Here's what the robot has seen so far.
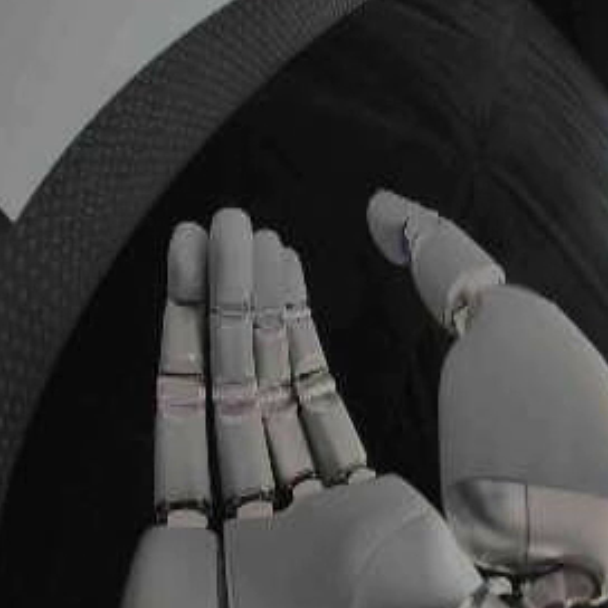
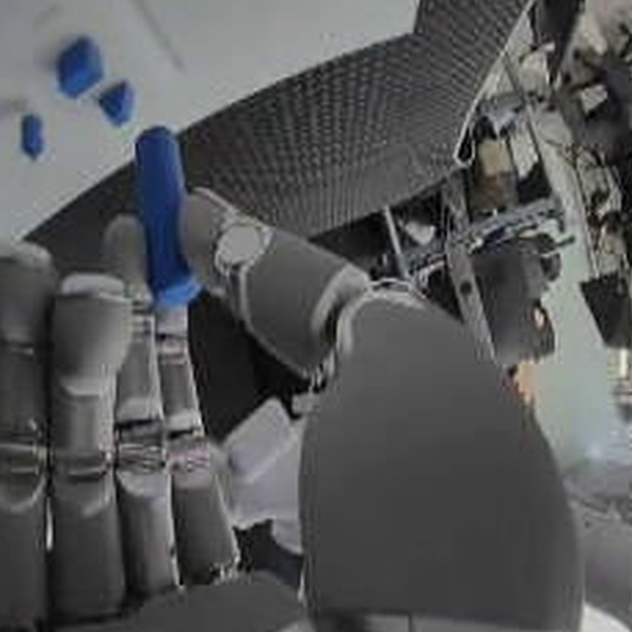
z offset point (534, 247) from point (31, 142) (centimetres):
117.3
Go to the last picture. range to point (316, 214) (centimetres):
59.7
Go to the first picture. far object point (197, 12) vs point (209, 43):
point (209, 43)
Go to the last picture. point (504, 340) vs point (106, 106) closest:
point (106, 106)
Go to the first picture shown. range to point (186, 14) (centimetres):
15.4
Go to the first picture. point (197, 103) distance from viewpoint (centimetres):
22.3
